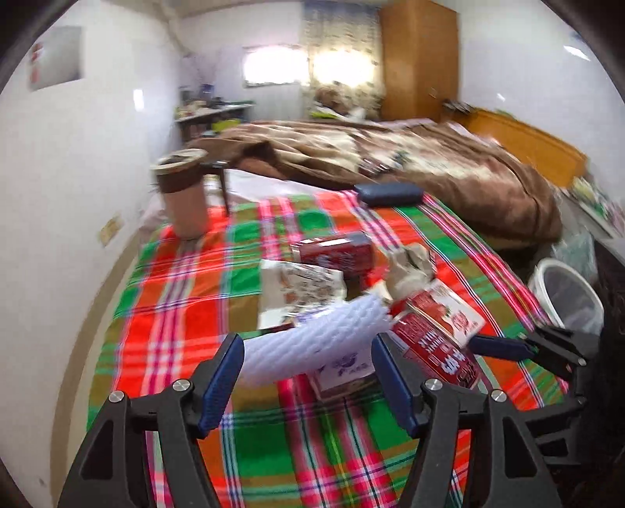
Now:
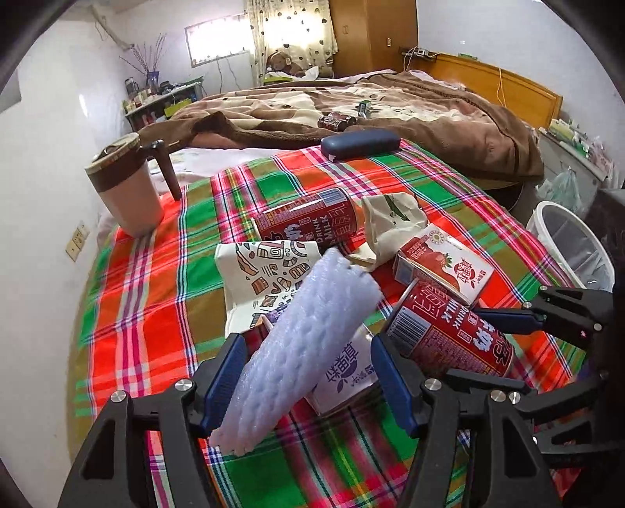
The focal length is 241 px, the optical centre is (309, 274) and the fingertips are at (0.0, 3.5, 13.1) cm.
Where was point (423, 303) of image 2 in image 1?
[407, 330]
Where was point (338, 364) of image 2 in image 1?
[341, 360]
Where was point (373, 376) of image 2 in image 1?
[367, 370]
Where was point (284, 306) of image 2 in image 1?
[309, 314]
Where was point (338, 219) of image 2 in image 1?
[361, 257]
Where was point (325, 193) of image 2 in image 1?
[353, 235]
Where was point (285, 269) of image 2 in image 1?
[313, 288]
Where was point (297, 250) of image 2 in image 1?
[325, 275]
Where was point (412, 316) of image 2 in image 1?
[396, 339]
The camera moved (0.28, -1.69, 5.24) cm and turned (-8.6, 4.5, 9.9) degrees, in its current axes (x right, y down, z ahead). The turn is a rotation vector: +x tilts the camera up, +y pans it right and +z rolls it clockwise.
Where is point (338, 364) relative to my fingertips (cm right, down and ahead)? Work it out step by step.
Match in image 1: (341, 360)
Lens distortion: small
Corrected for the turn = (341, 360) rotated by (8.6, -4.5, -9.9) degrees = (332, 316)
Parallax in y = 316 - 364 = -48 px
Pixels from centre = 316 - 274 = 42 px
Depth = (focal length * move down - pixels from centre * move ahead) / parallax = (241 * (-1.69) - 42 * 5.24) / (-48) = (-407.29 - 220.08) / (-48) = -627.37 / (-48) = 13.1 cm
Right of the camera: about 1.6 cm
Down from the camera: about 5.2 cm
Offset = (right, down, depth) - fingertips = (1.6, 5.2, 13.1) - (0.0, 3.5, 13.1) = (1.6, 1.7, 0.0) cm
Is that point where the fingertips would close? maybe
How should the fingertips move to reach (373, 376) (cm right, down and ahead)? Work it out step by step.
Match in image 1: (367, 370)
Lens distortion: small
Corrected for the turn = (367, 370) rotated by (8.6, -4.5, -9.9) degrees = (357, 320)
Parallax in y = 320 - 376 = -56 px
Pixels from centre = 320 - 274 = 46 px
Depth = (focal length * move down - pixels from centre * move ahead) / parallax = (241 * (-1.69) - 46 * 5.24) / (-56) = (-407.29 - 241.04) / (-56) = -648.33 / (-56) = 11.6 cm
Right of the camera: about 3.3 cm
Down from the camera: about 5.4 cm
Offset = (right, down, depth) - fingertips = (3.3, 5.4, 11.6) - (0.0, 3.5, 13.1) = (3.3, 1.9, -1.5) cm
Is that point where the fingertips would close? maybe
